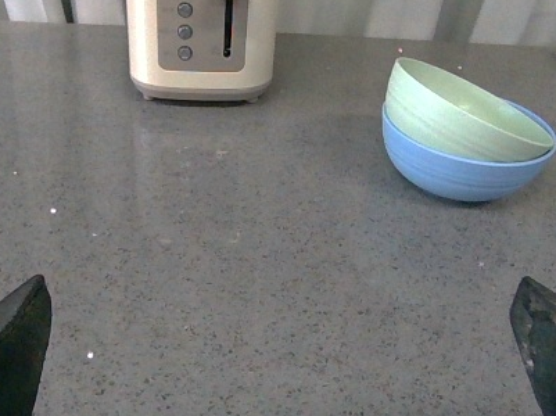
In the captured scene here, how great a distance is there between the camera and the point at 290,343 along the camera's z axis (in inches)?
12.90

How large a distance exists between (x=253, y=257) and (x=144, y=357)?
108mm

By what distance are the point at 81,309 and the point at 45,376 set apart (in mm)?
49

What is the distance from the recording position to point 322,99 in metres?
0.611

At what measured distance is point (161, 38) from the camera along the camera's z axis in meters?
0.514

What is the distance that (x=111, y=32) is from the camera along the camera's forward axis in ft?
2.429

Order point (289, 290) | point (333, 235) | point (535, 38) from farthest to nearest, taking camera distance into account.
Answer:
point (535, 38), point (333, 235), point (289, 290)

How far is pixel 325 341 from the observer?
0.331m

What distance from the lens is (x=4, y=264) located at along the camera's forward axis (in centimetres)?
35.4

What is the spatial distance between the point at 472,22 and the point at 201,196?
1.851 feet

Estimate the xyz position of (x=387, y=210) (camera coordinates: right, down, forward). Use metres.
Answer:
(0.085, 0.001, 0.447)

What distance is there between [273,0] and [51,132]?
24.4cm

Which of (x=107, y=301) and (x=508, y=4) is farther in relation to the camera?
(x=508, y=4)

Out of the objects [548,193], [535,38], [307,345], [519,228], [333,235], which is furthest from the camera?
[535,38]

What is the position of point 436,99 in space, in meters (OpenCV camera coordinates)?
(0.116, -0.081, 0.418)

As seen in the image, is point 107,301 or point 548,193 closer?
point 107,301

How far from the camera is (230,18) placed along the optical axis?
1.672 ft

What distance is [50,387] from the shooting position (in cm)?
28.4

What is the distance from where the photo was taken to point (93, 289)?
344 millimetres

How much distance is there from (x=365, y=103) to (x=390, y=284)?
11.37 inches

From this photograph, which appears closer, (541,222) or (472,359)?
(472,359)

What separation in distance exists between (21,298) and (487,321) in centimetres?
32.7

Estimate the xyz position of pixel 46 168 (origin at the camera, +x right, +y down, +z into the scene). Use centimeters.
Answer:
(-19.6, -3.3, 45.1)
